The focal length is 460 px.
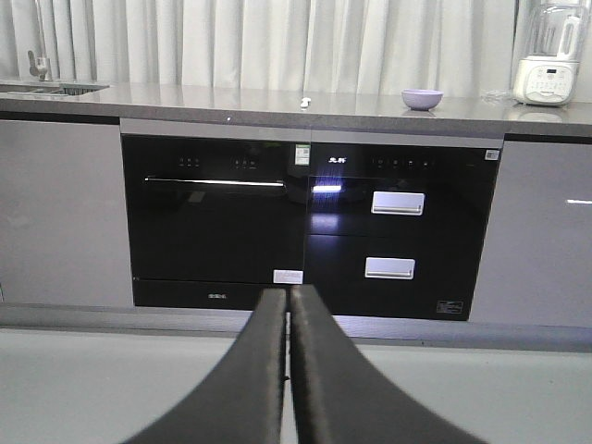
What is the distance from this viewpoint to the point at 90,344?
1615mm

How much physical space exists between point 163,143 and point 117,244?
0.378 meters

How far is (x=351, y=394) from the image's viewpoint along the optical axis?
71 millimetres

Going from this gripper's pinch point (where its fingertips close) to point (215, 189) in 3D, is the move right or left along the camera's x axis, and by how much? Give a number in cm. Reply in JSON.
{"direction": "left", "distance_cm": 21.7}

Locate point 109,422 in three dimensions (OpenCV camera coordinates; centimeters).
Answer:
(-47.6, 60.3, 128.6)

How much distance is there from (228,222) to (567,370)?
4.034ft

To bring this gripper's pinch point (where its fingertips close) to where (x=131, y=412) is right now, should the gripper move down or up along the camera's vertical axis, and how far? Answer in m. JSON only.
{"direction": "down", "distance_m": 0.561}

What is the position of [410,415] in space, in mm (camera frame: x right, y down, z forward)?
(18, 30, 66)

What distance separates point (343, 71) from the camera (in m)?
1.942

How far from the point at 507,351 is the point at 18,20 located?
226.9cm

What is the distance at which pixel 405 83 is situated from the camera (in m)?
1.959

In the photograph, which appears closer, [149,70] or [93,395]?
[93,395]

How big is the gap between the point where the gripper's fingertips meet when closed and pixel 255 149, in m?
1.325

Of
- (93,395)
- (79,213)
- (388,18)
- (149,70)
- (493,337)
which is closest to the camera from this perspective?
(93,395)

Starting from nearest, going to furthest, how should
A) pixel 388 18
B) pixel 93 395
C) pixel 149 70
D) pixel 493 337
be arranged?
pixel 93 395 < pixel 493 337 < pixel 388 18 < pixel 149 70

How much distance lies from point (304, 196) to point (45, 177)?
0.811m

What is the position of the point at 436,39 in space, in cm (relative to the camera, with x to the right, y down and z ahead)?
(63.3, -67.8, 192.1)

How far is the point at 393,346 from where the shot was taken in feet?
5.428

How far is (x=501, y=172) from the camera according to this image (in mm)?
1434

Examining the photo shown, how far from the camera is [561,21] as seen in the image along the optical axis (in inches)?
66.75

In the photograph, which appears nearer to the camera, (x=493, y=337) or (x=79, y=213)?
(x=79, y=213)

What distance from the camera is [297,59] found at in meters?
1.947

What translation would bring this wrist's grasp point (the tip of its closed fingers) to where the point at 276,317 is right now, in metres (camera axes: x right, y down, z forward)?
(-0.002, -0.005, -0.021)

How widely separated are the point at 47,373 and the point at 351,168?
45.32 inches

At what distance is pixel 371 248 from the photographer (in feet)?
5.051

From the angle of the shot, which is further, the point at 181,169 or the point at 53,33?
the point at 53,33

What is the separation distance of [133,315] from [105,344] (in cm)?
12.7
